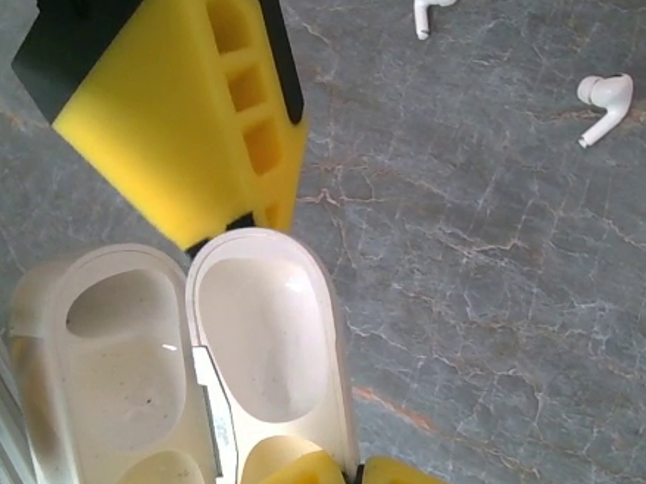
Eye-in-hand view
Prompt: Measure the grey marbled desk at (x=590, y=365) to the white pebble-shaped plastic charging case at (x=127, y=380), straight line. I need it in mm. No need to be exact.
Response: 208 mm.

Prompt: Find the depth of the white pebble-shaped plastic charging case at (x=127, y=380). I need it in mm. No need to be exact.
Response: 96 mm.

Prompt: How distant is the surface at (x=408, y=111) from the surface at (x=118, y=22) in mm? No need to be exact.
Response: 212 mm.

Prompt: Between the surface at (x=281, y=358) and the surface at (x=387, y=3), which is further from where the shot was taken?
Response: The surface at (x=387, y=3).

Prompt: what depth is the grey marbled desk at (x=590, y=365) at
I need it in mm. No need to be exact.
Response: 239 mm.

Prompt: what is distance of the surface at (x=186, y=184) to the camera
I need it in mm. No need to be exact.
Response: 117 mm.

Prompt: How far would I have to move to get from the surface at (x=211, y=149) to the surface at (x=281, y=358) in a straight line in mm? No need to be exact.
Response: 45 mm.

